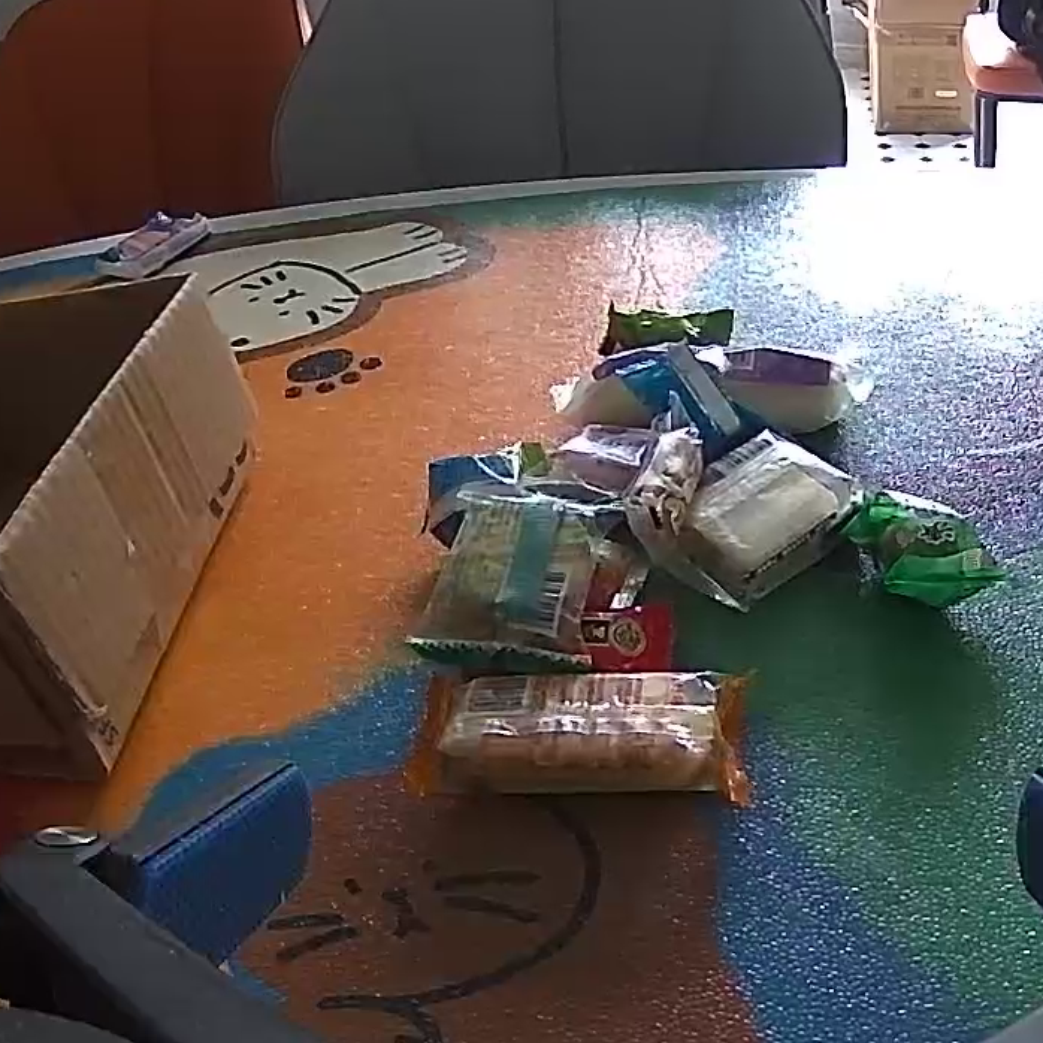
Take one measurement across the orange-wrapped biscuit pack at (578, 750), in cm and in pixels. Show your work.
Actual span ≈ 3.7 cm
Edge pixels: (577, 792), (581, 674)
Span in pixels = √((581 − 577)² + (792 − 674)²) = 118 px
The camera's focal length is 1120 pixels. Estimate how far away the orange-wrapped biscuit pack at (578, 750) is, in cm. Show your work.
Depth = focal length × actual span / span in pixels = 1120 × 3.7 / 118 = 35.1 cm
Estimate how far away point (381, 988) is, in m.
0.29
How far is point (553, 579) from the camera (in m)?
0.36
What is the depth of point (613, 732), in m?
0.33
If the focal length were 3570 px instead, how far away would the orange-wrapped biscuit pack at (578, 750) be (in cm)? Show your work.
Depth = focal length × actual span / span in pixels = 3570 × 3.7 / 118 = 111.9 cm
